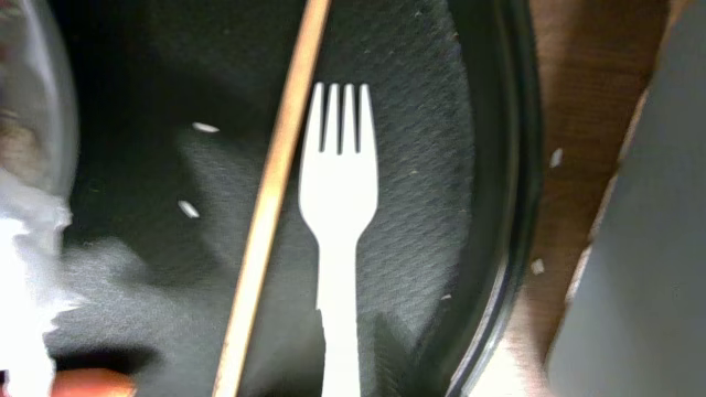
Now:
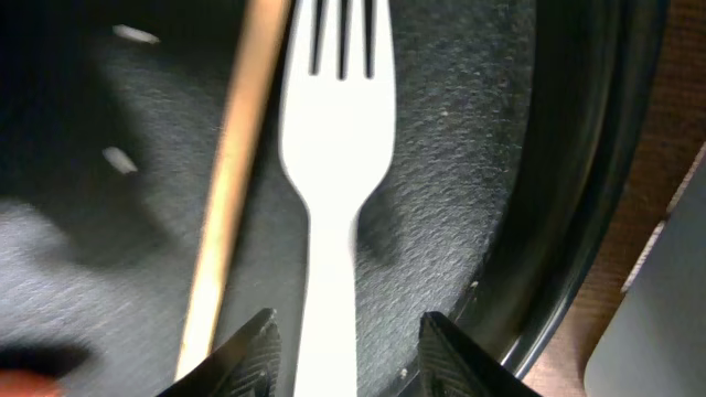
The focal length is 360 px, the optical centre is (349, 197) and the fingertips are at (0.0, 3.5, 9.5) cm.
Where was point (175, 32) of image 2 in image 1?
[231, 125]
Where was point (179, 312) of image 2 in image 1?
[223, 322]
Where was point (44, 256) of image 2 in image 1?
[128, 279]
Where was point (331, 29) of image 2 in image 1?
[333, 120]
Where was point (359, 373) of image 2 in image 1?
[361, 370]
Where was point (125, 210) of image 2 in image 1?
[188, 244]
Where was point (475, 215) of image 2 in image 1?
[442, 244]
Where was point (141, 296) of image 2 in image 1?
[196, 309]
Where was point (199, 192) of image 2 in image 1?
[241, 230]
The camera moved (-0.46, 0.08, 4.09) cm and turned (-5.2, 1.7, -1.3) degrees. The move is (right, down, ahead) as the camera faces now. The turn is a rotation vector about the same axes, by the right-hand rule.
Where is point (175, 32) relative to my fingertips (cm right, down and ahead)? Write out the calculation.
In image 1: (231, 125)
Lens distortion: small
Corrected for the turn = (231, 125) rotated by (5.2, -1.7, 1.3) degrees = (218, 86)
Disparity in y = 86 − 32 = 54 px
Pixels from centre = 86 − 197 = -111 px
Depth = (focal length × move down − pixels from centre × move ahead) / disparity = (360 × 0.08 − (-111) × 4.09) / 54 = (28.8 − (-453.99)) / 54 = 482.79 / 54 = 8.9 cm
Right of the camera = (x − centre x) × depth / focal length = (175 − 349) × 8.9 / 360 = -4.3 cm
Down from the camera = (y − centre y) × depth / focal length = (32 − 197) × 8.9 / 360 = -4.1 cm
From the fingertips = (right, down, depth) − fingertips = (-4.3, -4.1, 8.9) − (0.0, 3.5, 9.5) = (-4.3, -7.6, -0.6) cm
Would closing now pinch that exact spot? no
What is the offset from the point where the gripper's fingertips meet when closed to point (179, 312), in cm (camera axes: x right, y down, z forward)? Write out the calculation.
In image 1: (223, 322)
Lens distortion: small
Corrected for the turn = (223, 322) rotated by (5.2, -1.7, 1.3) degrees = (212, 285)
Disparity in x = 212 − 179 = 33 px
Pixels from centre = 212 − 349 = -137 px
Depth = (focal length × move right − pixels from centre × move ahead) / disparity = (360 × (-0.46) − (-137) × 4.09) / 33 = (-165.6 − (-560.33)) / 33 = 394.73 / 33 = 12.0 cm
Right of the camera = (x − centre x) × depth / focal length = (179 − 349) × 12.0 / 360 = -5.7 cm
Down from the camera = (y − centre y) × depth / focal length = (312 − 197) × 12.0 / 360 = 3.8 cm
From the fingertips = (right, down, depth) − fingertips = (-5.7, 3.8, 12.0) − (0.0, 3.5, 9.5) = (-5.7, 0.3, 2.5) cm
Would closing now pinch that exact spot? no
